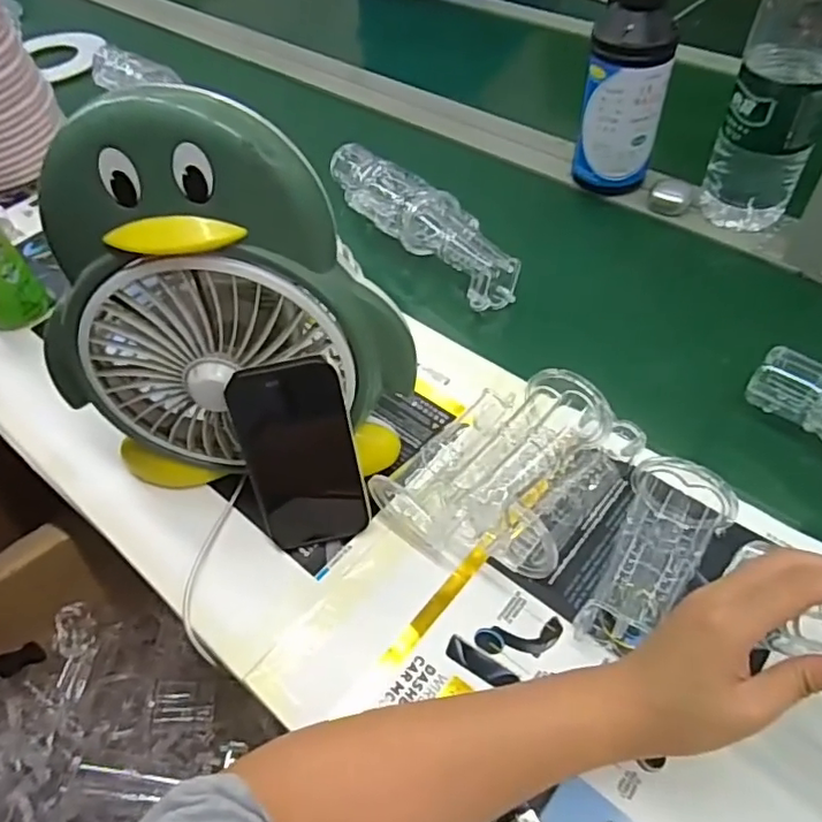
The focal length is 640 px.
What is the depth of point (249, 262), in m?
0.370
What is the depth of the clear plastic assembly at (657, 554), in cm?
44.6
